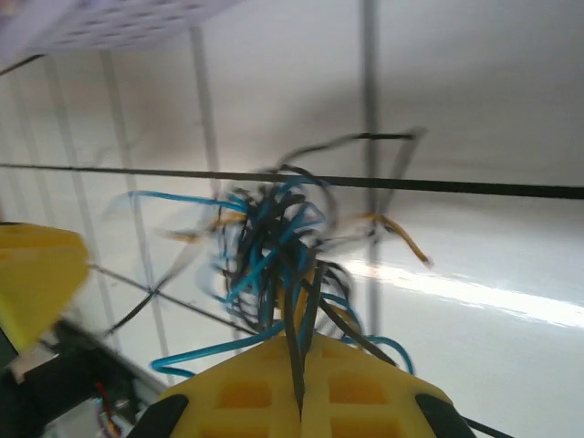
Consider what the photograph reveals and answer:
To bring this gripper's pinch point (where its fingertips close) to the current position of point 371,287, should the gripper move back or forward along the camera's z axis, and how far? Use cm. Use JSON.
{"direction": "forward", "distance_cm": 7.0}

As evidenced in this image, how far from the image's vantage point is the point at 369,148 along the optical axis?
0.15 metres

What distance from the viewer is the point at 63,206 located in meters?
0.37

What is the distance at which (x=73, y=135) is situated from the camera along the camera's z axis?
0.31m

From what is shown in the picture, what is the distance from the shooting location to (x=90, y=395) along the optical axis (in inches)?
16.65

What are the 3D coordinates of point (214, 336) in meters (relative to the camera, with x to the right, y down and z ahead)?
(-0.055, 0.081, 0.256)

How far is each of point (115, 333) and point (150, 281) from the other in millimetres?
127

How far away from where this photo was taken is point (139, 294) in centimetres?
31.6

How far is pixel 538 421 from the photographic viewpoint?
0.13 m

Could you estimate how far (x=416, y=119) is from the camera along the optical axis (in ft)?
0.43

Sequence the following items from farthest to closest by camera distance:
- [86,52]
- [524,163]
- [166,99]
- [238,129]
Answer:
1. [86,52]
2. [166,99]
3. [238,129]
4. [524,163]

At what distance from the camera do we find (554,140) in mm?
108

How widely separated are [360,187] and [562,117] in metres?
0.07

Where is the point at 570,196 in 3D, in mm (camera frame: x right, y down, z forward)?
(86, -8, 110)

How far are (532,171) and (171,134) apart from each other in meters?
0.19

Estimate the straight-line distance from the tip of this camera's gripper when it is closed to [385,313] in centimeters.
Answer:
8.0

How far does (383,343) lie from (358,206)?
0.07m

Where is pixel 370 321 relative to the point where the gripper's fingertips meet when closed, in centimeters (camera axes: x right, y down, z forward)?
(3.5, 1.2, 7.6)

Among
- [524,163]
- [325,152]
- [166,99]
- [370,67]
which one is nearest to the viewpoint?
[524,163]

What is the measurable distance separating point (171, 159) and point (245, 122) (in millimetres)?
73

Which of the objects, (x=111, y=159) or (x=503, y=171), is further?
(x=111, y=159)

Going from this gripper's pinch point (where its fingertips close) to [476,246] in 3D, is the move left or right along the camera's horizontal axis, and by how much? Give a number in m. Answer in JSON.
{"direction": "right", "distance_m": 0.065}

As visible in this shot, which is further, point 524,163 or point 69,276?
point 69,276

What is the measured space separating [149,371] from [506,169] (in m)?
0.35

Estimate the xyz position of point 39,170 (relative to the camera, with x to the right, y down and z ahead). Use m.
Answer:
(-0.274, -0.057, 0.387)

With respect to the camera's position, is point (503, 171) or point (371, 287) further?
point (371, 287)

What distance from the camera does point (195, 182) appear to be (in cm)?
22.3
